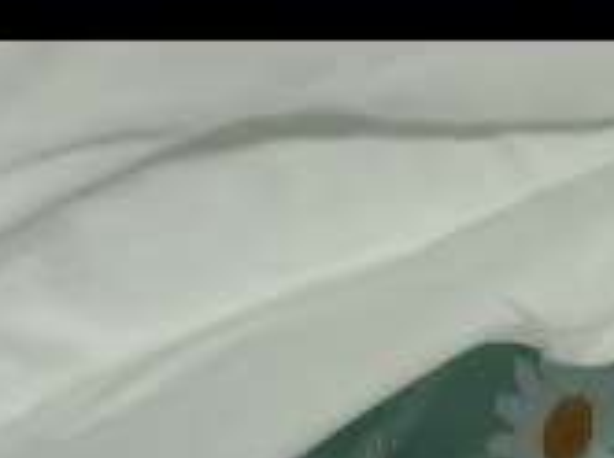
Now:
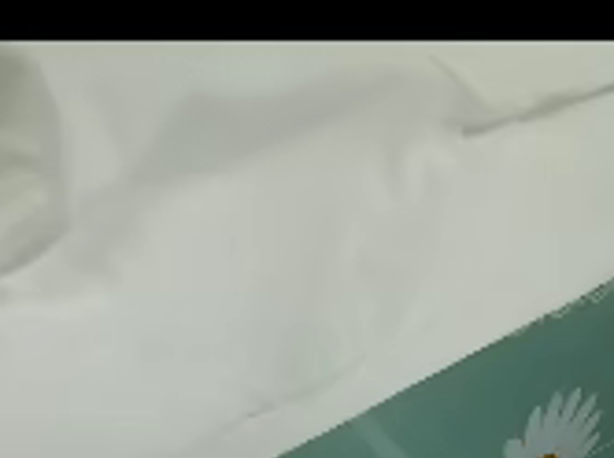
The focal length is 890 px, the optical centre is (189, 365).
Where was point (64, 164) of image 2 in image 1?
out of view
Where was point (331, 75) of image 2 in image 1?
out of view
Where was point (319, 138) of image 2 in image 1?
out of view
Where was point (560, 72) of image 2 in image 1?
out of view
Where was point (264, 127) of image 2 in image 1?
out of view
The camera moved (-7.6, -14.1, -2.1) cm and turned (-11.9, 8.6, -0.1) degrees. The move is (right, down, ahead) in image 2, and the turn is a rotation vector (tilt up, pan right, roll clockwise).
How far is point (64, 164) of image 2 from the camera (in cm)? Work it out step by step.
Match in image 1: out of view, so can't triangulate
Depth by eye ≈ 24.3 cm
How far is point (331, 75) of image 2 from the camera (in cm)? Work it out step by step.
Match in image 1: out of view, so can't triangulate
Depth by eye ≈ 29.2 cm
